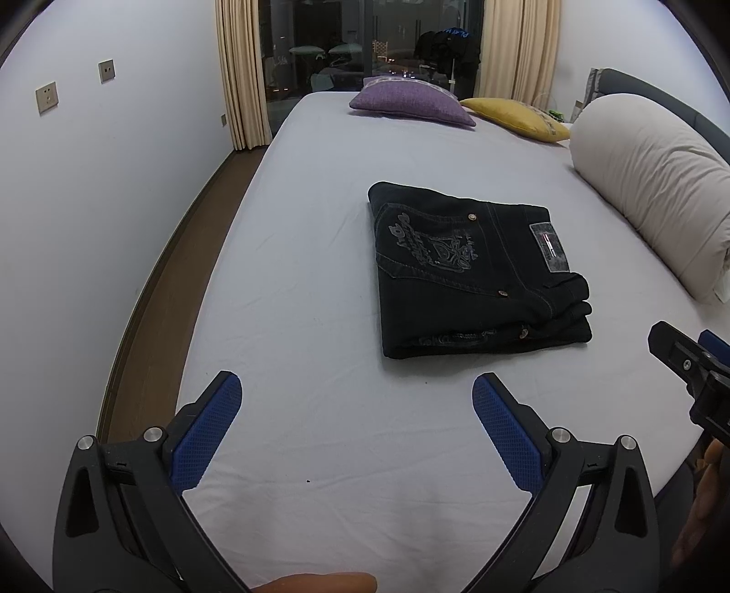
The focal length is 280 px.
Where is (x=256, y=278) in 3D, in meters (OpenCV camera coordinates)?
(-0.136, -0.023, 0.349)

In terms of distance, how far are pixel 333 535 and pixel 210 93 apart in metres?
2.56

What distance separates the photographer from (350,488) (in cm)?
19.9

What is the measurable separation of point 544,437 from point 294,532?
0.21 metres

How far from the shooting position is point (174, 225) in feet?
4.79

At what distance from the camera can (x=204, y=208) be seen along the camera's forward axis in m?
1.73

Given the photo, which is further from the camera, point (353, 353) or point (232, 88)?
point (232, 88)

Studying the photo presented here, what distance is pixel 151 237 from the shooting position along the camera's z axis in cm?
122.2

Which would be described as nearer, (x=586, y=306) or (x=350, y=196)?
(x=586, y=306)

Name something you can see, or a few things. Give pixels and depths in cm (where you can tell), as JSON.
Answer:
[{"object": "pants", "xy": [474, 278]}, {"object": "floor", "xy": [182, 255], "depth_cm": 140.9}, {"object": "bed", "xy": [297, 319], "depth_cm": 30.9}]

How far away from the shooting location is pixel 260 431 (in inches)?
8.99

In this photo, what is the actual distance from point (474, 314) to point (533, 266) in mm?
149

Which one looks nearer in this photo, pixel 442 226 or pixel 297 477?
pixel 297 477

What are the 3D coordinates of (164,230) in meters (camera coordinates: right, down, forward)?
(-1.171, -0.399, 1.352)

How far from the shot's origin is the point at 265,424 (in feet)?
0.76

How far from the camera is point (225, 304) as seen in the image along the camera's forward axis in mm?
322

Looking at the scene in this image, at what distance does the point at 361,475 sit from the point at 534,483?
0.592 feet

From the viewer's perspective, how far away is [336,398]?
25.3 centimetres
